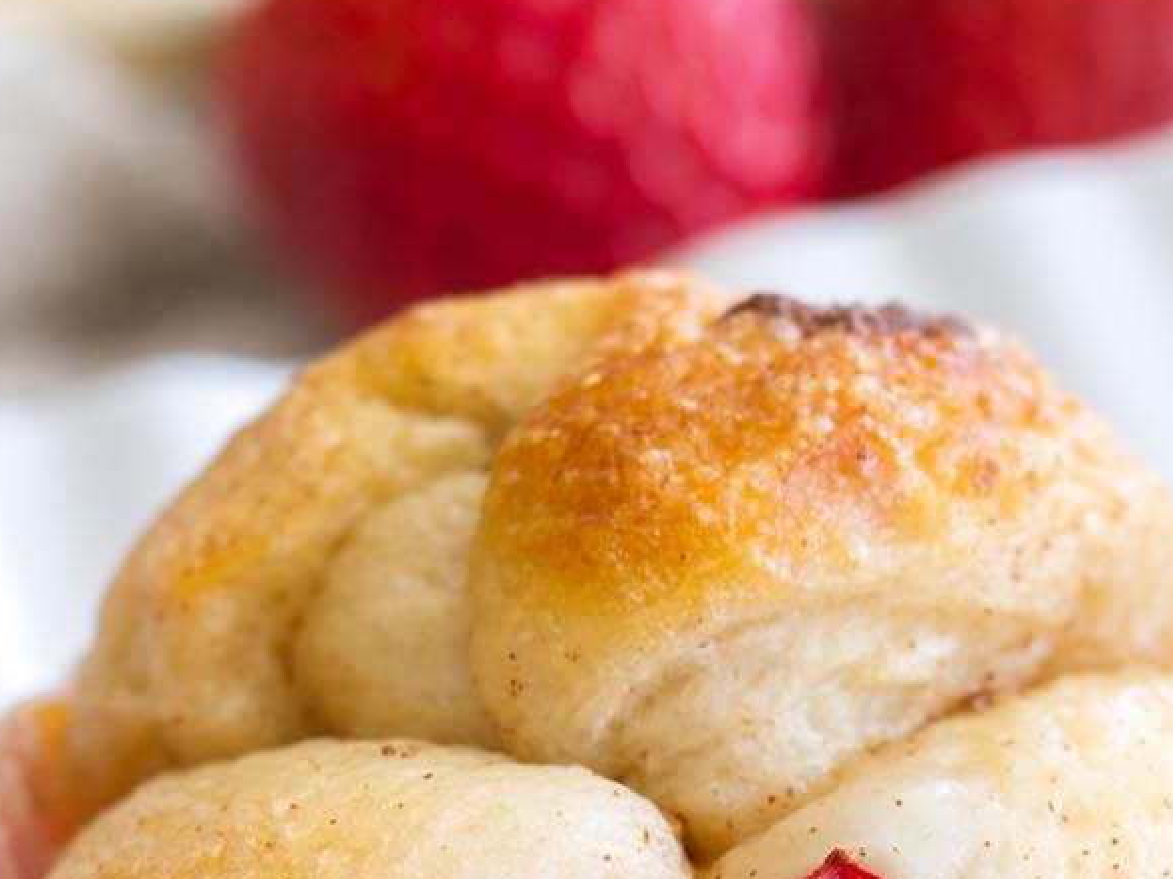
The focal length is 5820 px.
**Question:** camera to the cinnamon sugar coated dough ball at column 801, row 552 distance pls
(Unit: millimeters)
**Answer:** Approx. 234 mm.

**Question:** The fresh strawberry at column 475, row 11 further away than point column 954, row 499? Yes or no?
**Answer:** Yes.

**Question:** How far into the scene is point column 475, row 182, counting from the camera in millimeters?
**Answer:** Approx. 339 mm.

**Question:** Is distance camera to point column 1065, row 220 smaller than 600 mm? Yes or no?
**Answer:** Yes.

